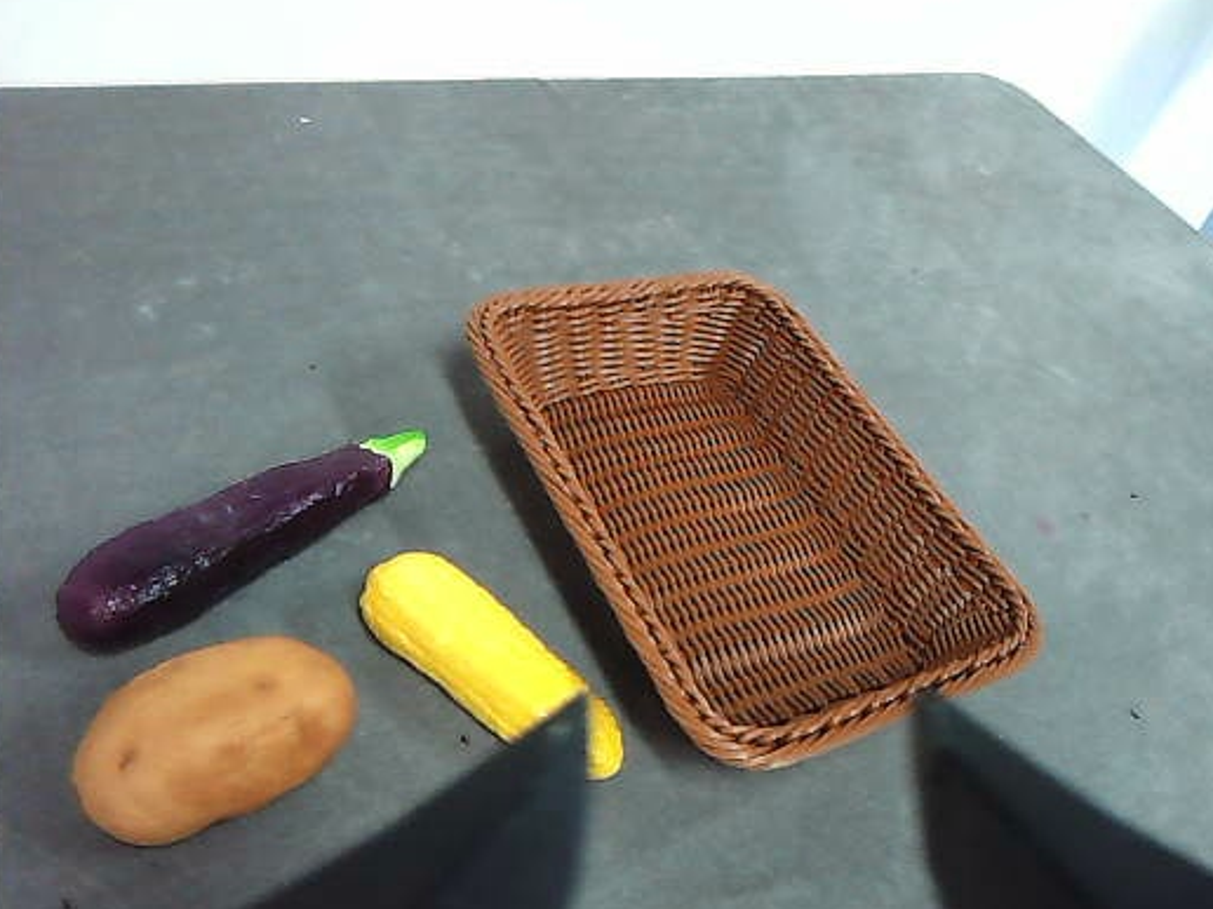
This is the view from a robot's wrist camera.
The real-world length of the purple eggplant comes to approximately 17 cm.
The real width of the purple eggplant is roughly 4 cm.
